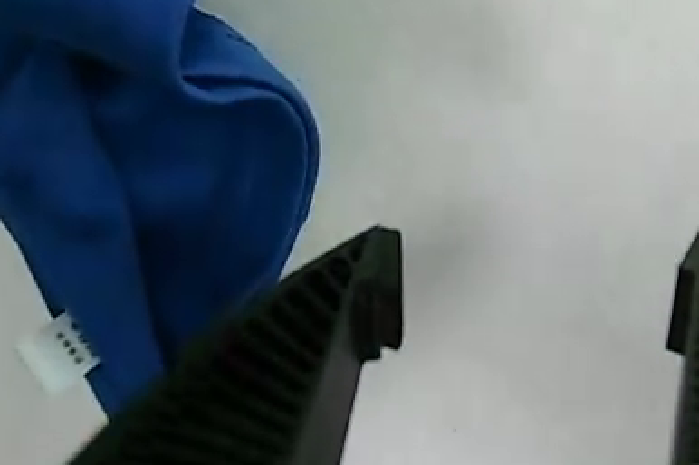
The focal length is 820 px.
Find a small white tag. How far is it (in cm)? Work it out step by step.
Position in the image: (58, 348)
Edge pixels: (39, 328), (76, 384)
Apparent size = sqrt((76 - 39)^2 + (384 - 328)^2) = 67 px
Real size ≈ 1.4 cm
Depth = focal length * real size / apparent size = 820 * 1.4 / 67 = 17.1 cm
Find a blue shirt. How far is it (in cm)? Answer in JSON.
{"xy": [80, 31], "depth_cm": 13.7}
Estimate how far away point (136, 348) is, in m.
0.176
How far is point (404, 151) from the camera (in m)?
0.175
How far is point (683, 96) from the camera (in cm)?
16.1
